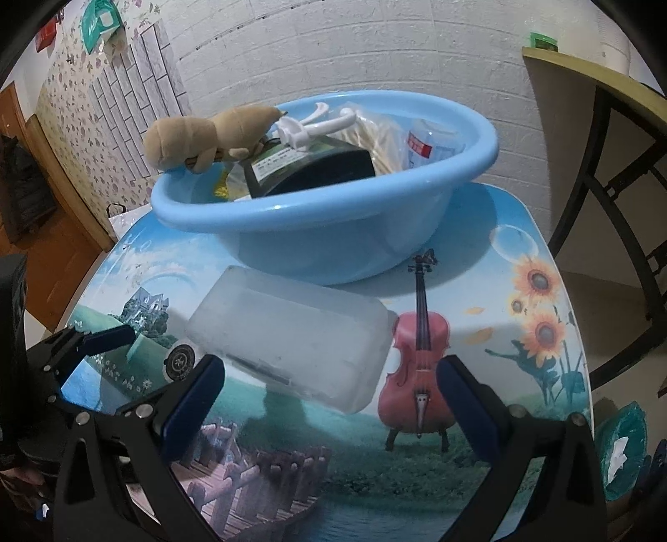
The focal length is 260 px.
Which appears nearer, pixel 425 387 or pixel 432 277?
pixel 425 387

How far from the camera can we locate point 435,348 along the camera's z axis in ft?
0.454

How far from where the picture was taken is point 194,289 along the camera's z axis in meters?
0.207

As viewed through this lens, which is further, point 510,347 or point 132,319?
point 132,319

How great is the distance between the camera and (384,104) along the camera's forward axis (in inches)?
8.71

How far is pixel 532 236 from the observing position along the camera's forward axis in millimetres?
178

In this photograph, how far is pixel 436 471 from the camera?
0.093 meters

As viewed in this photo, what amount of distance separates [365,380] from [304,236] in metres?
0.083

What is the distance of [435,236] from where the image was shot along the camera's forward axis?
0.646 feet

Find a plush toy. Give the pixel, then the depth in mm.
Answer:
(200, 134), 151 mm

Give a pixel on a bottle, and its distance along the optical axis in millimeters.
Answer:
(434, 144), 130 millimeters

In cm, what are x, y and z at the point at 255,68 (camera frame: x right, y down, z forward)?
(-19.0, -54.0, 45.9)

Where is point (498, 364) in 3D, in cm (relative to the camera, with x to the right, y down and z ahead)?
(9.9, 4.9, 12.2)

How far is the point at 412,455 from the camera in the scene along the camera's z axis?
0.102 meters

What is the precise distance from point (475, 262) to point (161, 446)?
0.211m

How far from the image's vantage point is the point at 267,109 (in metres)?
0.179

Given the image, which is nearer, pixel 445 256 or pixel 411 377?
pixel 411 377

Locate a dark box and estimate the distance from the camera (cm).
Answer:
[309, 167], 10.6 cm

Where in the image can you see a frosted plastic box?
(292, 334)

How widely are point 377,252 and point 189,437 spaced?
12.7 cm

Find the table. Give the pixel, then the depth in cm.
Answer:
(507,441), 5.2 cm

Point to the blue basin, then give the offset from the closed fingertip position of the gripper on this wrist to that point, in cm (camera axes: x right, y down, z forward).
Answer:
(325, 217), offset (-0.3, -5.8, -4.7)

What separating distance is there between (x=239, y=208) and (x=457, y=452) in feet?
0.494
